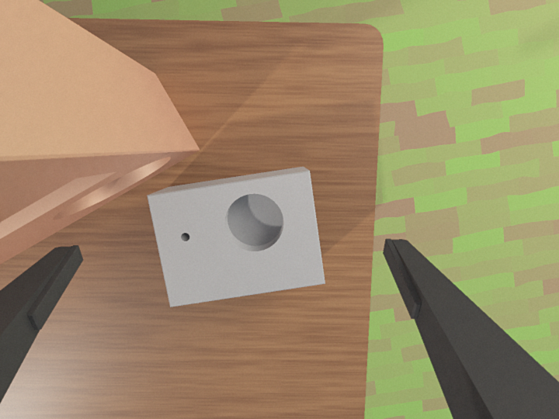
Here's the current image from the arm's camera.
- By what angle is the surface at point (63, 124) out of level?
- about 90 degrees
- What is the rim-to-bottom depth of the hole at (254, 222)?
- about 0.4 inches
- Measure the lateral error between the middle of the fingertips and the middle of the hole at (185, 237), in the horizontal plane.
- about 1.1 inches
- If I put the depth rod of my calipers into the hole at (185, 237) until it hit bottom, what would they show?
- about 0.3 inches
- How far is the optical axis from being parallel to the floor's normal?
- about 9 degrees
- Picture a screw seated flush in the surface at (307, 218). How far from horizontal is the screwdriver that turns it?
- about 90 degrees
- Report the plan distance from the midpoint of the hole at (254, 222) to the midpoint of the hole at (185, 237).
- about 1.3 inches
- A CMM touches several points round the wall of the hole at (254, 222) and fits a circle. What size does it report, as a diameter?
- about 1.0 inches
